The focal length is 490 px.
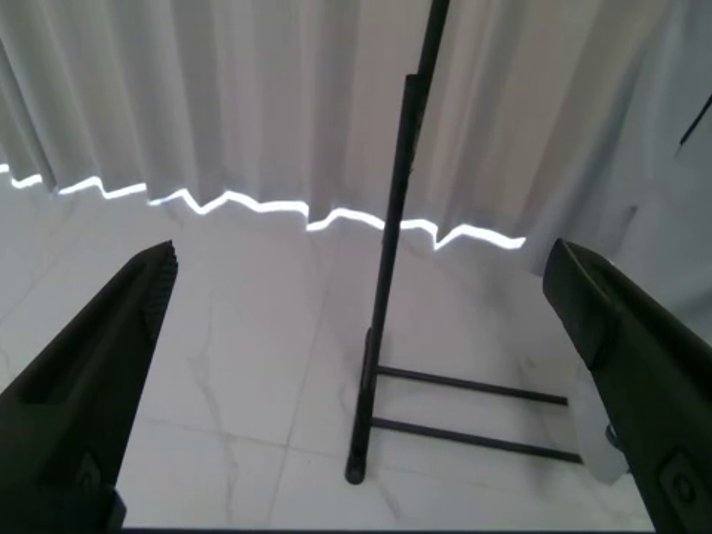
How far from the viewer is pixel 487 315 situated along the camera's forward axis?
136.8cm

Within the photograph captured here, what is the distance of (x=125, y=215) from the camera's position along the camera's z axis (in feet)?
5.025

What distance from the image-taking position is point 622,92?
0.707m

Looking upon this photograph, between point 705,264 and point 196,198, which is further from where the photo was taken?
point 196,198

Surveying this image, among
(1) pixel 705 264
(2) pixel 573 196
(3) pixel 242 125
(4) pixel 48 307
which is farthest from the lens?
(3) pixel 242 125

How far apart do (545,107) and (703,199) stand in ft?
2.429

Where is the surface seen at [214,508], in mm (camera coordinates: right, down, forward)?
(-277, 469, 905)

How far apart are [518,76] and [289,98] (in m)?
0.616

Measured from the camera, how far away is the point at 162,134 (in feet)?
4.768

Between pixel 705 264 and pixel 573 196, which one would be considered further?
pixel 573 196

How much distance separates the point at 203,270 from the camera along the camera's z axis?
54.21 inches

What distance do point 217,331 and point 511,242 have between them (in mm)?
973

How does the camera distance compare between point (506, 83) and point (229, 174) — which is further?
point (229, 174)

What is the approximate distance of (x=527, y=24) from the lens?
1182 millimetres

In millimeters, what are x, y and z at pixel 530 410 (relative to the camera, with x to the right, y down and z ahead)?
(404, 336, 1151)

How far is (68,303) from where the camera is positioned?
1226mm

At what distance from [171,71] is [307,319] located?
0.797m

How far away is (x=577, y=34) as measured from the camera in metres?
1.177

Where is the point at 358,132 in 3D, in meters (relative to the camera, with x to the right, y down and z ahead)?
(0.001, -0.400, 1.432)

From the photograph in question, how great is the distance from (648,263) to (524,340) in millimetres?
627

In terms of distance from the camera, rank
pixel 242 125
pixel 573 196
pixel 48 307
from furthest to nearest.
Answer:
pixel 242 125 → pixel 48 307 → pixel 573 196

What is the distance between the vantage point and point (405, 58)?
1.268 metres

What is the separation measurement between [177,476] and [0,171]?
1367 mm
